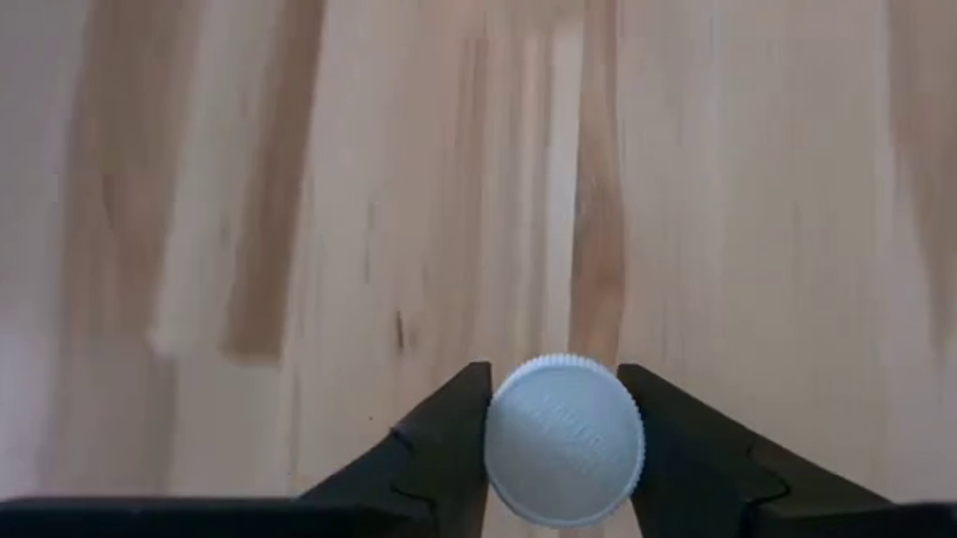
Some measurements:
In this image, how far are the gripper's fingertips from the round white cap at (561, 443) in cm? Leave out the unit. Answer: 2.2
